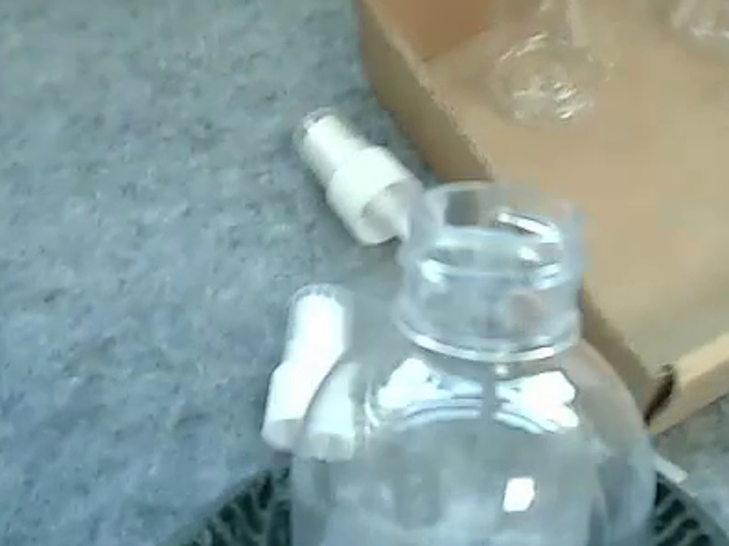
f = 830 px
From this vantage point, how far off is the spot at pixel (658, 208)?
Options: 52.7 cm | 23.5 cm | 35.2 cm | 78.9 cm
23.5 cm
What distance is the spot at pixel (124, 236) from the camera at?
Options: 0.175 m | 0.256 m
0.256 m
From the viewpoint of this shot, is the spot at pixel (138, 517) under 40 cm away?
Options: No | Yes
Yes
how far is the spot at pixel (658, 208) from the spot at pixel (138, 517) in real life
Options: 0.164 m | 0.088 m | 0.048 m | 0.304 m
0.164 m
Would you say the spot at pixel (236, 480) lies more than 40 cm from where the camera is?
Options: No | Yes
No
